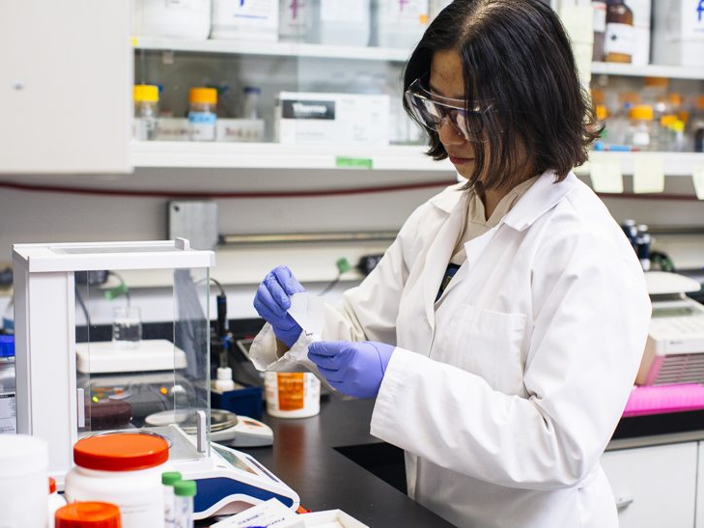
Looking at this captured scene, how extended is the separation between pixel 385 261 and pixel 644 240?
3.58 feet

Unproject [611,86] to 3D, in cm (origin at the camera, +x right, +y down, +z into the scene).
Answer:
(79, -54, 216)

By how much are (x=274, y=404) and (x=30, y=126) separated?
3.45 feet

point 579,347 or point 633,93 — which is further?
point 633,93

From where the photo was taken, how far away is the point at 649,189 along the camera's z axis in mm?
2014

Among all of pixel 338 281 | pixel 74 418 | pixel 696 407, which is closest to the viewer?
pixel 74 418

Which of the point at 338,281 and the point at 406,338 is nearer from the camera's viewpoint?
the point at 406,338

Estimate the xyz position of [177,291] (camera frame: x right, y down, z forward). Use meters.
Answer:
(-0.27, 0.04, 1.11)

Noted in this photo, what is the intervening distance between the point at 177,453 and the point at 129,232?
3.52 feet

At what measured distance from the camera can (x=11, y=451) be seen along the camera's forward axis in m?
0.64

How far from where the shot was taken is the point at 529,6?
1074mm

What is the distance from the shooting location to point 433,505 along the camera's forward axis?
1195 mm

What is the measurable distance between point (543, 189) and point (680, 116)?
1385 mm

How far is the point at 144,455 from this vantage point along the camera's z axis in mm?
720

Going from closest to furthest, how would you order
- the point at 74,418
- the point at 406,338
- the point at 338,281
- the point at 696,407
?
the point at 74,418
the point at 406,338
the point at 696,407
the point at 338,281

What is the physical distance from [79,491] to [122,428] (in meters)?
0.33

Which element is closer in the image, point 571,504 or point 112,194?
point 571,504

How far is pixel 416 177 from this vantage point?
86.9 inches

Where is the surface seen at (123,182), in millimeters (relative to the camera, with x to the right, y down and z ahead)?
(-619, -220, 1931)

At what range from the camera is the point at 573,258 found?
1017mm

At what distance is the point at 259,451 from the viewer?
4.48 ft

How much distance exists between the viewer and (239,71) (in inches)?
71.8

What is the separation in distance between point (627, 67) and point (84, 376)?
5.76ft
